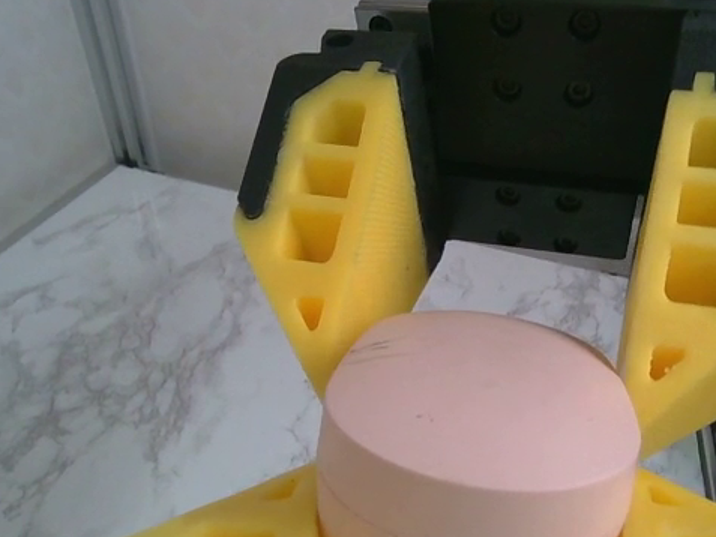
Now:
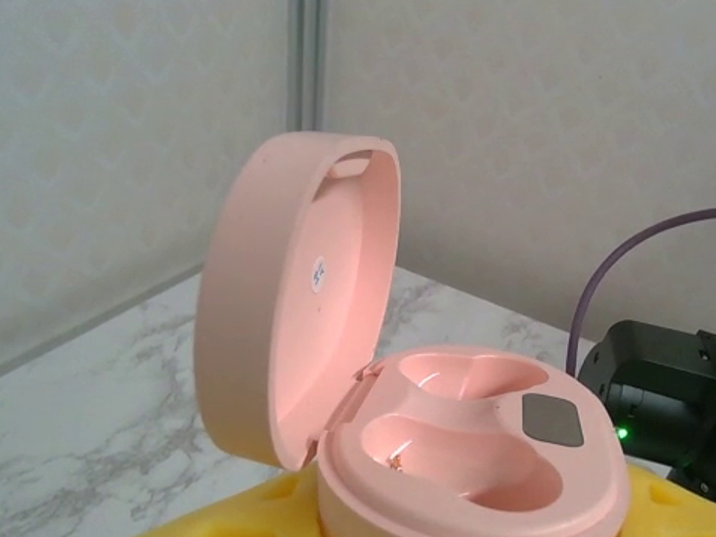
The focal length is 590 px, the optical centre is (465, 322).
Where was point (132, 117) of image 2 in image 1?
out of view
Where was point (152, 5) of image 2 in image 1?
out of view
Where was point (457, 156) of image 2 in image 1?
hidden
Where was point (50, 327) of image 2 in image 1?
out of view
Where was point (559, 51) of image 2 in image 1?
out of view
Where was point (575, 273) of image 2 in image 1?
hidden
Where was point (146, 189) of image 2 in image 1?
out of view
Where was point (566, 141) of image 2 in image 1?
hidden
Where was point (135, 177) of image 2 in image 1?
out of view
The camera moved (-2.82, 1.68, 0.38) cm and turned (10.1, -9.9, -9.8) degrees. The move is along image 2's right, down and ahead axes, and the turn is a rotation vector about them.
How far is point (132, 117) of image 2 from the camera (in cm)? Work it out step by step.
Match in image 1: out of view, so can't triangulate
Estimated depth: about 56.7 cm
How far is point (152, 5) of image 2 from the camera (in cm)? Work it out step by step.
Match in image 1: out of view, so can't triangulate
Estimated depth: about 54.1 cm
